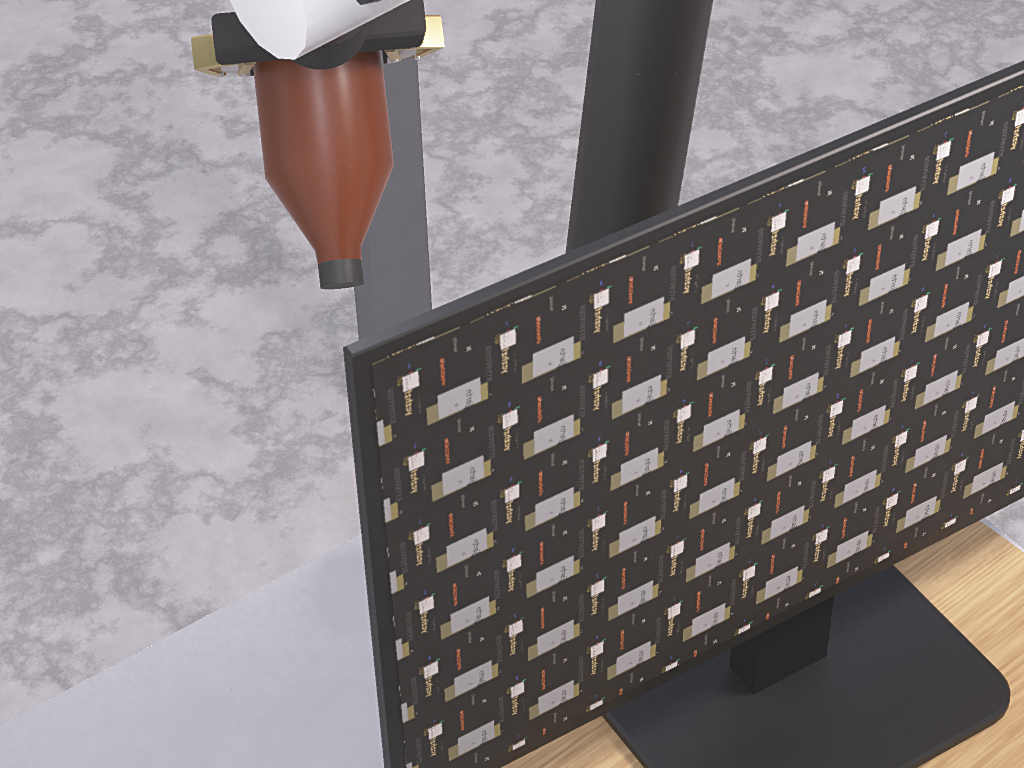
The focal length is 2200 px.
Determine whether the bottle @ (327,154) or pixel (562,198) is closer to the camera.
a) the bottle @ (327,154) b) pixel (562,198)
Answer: a) the bottle @ (327,154)
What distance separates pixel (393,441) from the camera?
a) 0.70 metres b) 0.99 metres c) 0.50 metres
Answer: b) 0.99 metres
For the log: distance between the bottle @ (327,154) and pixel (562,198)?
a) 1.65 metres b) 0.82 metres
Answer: a) 1.65 metres
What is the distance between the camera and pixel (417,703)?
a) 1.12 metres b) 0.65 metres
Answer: a) 1.12 metres
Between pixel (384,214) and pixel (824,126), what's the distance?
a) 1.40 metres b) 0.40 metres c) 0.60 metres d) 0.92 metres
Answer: d) 0.92 metres
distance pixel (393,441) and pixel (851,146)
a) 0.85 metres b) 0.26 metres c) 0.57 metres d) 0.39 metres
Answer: b) 0.26 metres
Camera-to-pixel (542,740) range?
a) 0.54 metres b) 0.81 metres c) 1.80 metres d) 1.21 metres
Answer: d) 1.21 metres
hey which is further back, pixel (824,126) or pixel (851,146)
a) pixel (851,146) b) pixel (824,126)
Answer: b) pixel (824,126)
